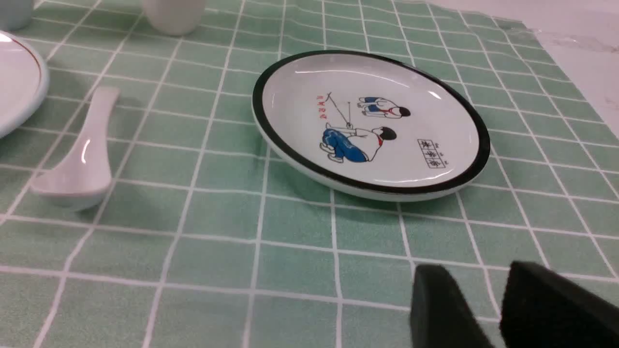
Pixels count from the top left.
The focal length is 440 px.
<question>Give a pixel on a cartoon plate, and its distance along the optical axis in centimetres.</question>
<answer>[370, 123], 37.4 centimeters</answer>
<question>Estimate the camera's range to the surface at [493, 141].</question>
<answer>~39.5 centimeters</answer>
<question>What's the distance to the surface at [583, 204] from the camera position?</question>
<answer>~35.2 centimeters</answer>
